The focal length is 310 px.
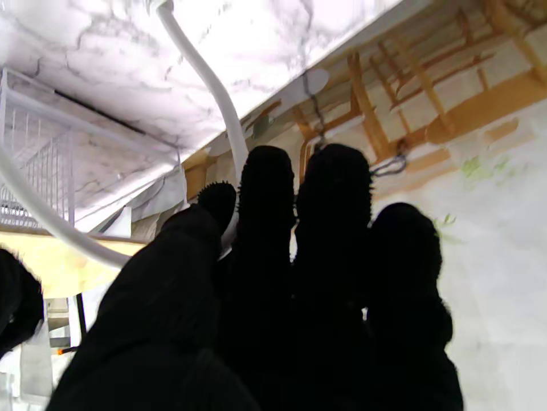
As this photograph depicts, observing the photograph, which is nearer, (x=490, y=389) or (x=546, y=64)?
(x=490, y=389)

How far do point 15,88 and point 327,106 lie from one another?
525mm

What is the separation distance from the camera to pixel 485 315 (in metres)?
0.388

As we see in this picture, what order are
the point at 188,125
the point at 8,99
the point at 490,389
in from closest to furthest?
the point at 8,99 → the point at 490,389 → the point at 188,125

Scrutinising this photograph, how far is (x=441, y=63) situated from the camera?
0.541 metres

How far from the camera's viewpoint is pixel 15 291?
7.60 inches

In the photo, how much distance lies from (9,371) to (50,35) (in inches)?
81.69

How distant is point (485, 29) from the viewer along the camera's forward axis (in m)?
0.523

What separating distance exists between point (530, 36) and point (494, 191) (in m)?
0.241

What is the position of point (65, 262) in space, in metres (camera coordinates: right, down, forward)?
(-0.263, 0.071, 0.373)

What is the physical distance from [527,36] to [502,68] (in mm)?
55

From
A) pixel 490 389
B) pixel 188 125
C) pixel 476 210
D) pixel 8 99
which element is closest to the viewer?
pixel 8 99

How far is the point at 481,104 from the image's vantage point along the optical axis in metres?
0.472

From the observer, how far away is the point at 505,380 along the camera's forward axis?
1.184 feet

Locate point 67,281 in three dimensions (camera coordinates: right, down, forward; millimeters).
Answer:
(-313, 114, 446)

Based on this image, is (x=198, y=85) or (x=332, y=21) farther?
(x=198, y=85)

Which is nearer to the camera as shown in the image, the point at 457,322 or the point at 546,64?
the point at 457,322

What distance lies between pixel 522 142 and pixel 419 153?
0.407 feet

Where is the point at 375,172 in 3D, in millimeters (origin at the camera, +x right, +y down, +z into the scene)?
(170, -55, 541)

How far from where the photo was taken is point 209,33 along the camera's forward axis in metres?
0.338

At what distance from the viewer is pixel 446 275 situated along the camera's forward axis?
426mm

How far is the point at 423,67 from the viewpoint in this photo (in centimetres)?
56.0

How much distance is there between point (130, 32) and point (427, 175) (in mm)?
432
